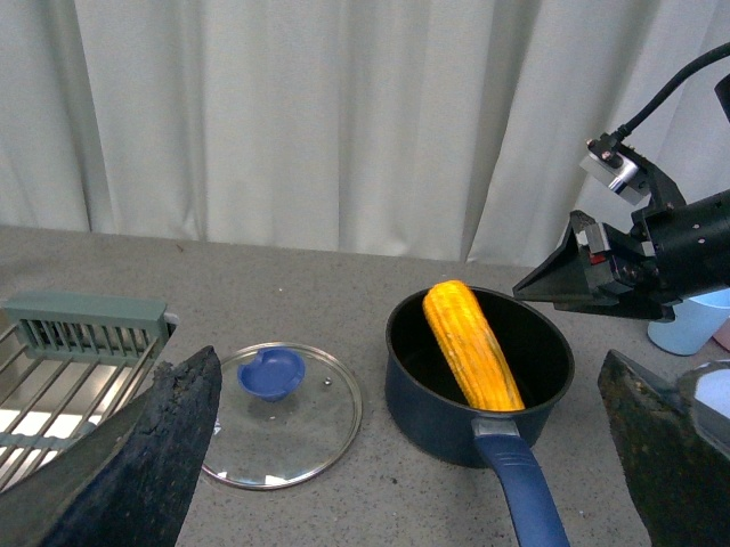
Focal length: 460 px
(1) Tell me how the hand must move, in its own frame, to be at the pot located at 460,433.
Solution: Right: 68 millimetres, then down: 226 millimetres, then forward: 179 millimetres.
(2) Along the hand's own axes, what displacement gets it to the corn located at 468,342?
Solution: Right: 80 millimetres, then down: 178 millimetres, then forward: 237 millimetres.
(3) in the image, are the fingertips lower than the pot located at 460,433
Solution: No.
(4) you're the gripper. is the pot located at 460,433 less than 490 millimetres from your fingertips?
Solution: Yes.
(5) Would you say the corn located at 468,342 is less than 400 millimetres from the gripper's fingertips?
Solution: Yes.
